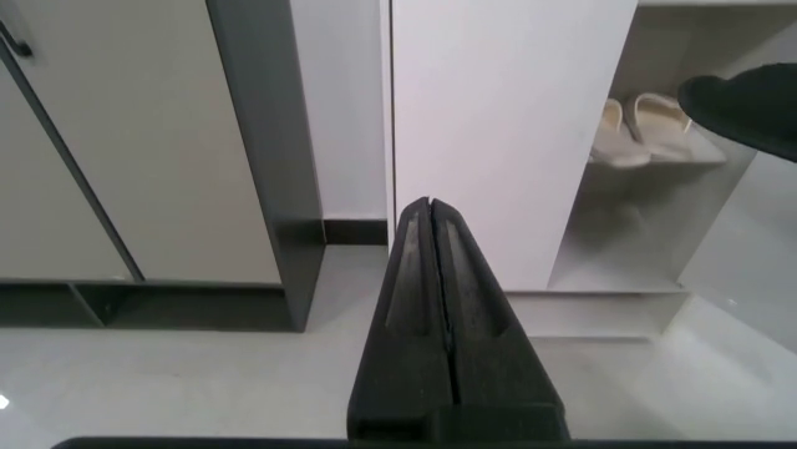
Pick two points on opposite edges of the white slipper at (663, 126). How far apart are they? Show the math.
Physical size ~ 8.6 cm
Edge pixels: (630, 129), (690, 125)
Size in the image = sqrt((690 - 630)**2 + (129 - 125)**2) = 60 px
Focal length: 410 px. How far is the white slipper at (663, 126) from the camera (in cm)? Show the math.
Depth = focal length * physical size / size in the image = 410 * 8.6 / 60 = 58.8 cm
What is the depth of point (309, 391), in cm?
66.9
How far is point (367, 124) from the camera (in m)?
0.736
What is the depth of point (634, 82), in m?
0.681
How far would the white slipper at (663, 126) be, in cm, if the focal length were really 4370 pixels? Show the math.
Depth = focal length * physical size / size in the image = 4370 * 8.6 / 60 = 626.4 cm
